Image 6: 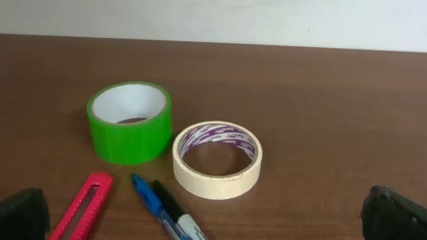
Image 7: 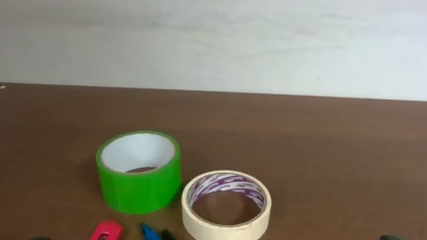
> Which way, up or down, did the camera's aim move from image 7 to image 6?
down
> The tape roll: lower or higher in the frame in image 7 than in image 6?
lower
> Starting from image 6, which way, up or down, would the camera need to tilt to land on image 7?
up
